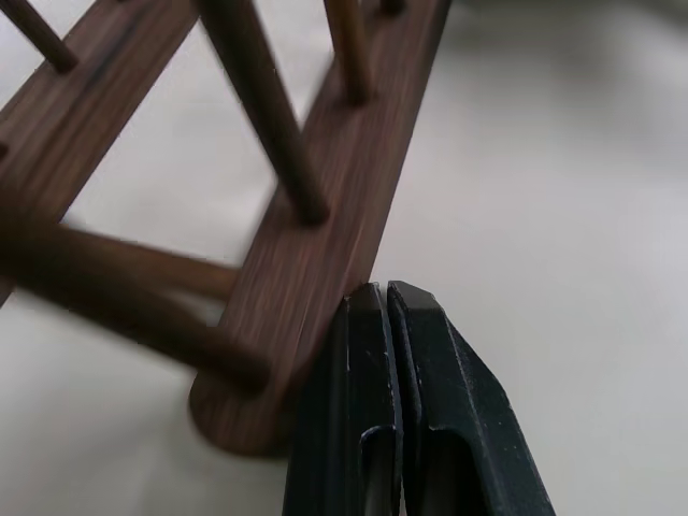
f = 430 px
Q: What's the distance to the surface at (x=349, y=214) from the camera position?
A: 100 millimetres or so.
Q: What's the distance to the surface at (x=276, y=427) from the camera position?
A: 81 millimetres or so.
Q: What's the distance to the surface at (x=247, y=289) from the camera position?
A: 95 millimetres or so.
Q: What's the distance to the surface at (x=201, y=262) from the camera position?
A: 109 millimetres or so.
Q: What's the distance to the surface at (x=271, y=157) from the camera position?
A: 79 millimetres or so.
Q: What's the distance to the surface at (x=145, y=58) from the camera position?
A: 161 millimetres or so.
